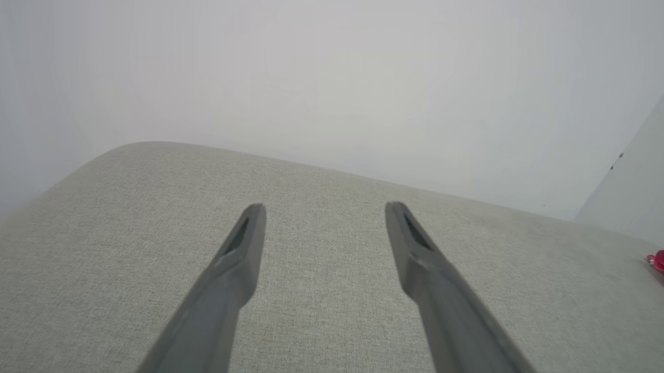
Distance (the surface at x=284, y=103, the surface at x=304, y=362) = 51 cm
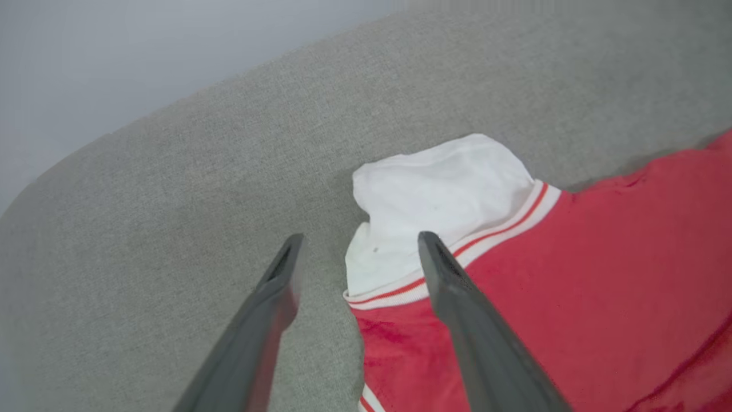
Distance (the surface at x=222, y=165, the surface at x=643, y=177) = 36 cm
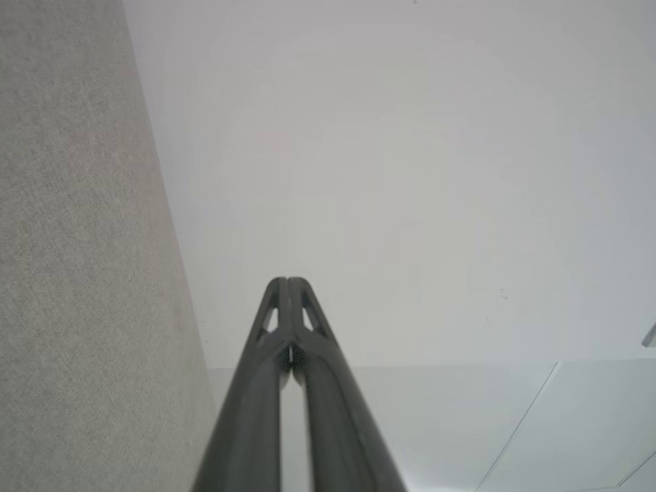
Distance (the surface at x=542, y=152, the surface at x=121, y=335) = 61 cm
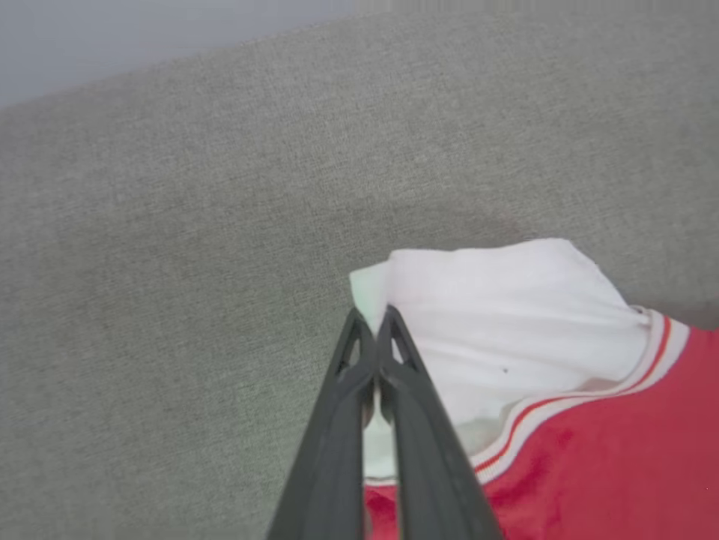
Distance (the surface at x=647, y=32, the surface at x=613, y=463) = 26 cm
